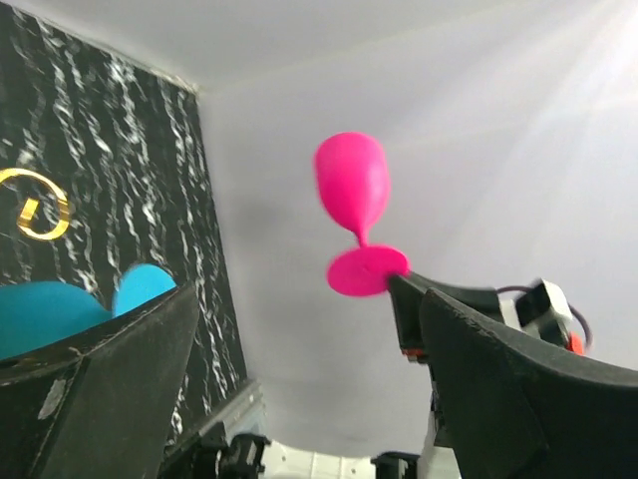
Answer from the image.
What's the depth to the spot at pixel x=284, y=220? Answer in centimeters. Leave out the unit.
93.8
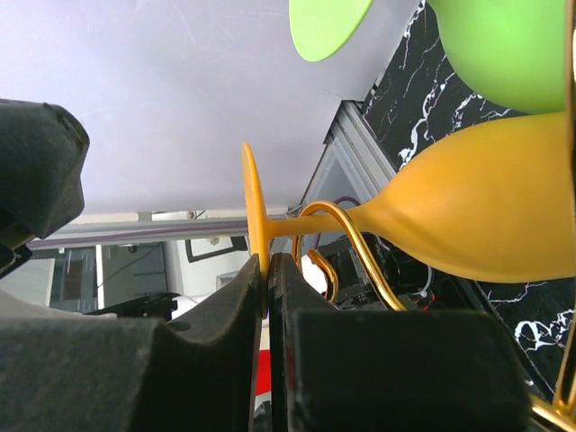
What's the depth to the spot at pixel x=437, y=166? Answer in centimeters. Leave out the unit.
15.1
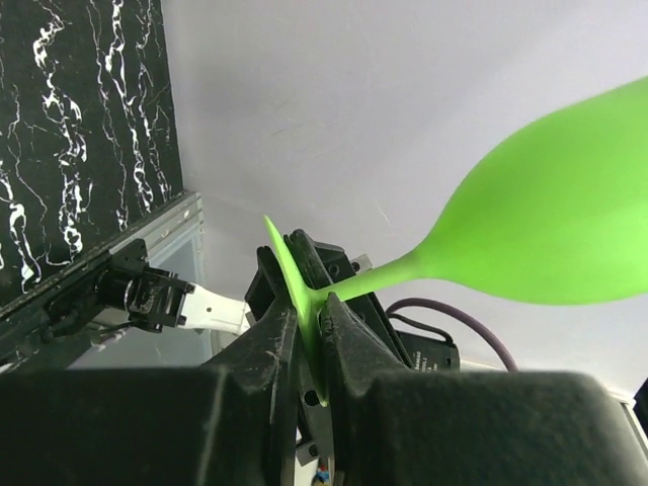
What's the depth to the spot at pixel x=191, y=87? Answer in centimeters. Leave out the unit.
70.9
